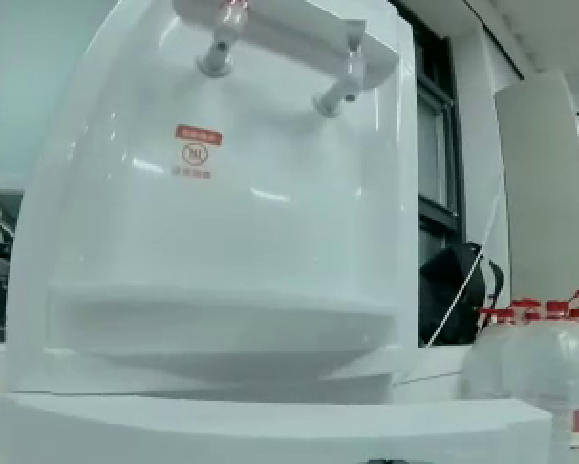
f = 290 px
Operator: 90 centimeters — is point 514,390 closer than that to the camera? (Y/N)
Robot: Y.
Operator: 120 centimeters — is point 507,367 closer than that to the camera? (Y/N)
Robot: Y.
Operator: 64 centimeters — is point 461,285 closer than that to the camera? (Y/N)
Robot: N.
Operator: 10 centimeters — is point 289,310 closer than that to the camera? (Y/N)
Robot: N.
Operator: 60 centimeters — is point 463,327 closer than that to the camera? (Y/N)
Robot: N.
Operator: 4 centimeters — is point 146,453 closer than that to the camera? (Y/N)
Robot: N.
